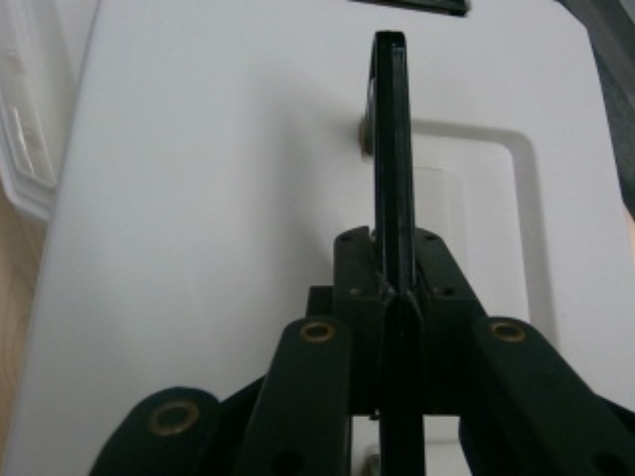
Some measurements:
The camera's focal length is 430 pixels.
Out of the lid seen at (207, 199) and point (94, 334), closest to the camera is point (94, 334).
The lid seen at (207, 199) lies at a distance from point (324, 104) of about 6.4 cm.
The segment joining point (320, 78) and point (94, 334) has a length of 12.9 cm.
The depth of point (558, 300) is 17.7 cm.
A straight line from point (308, 171) to point (126, 338) would be 8.8 cm long.
Judging by eye, point (126, 338) is 13.2 cm from the camera.
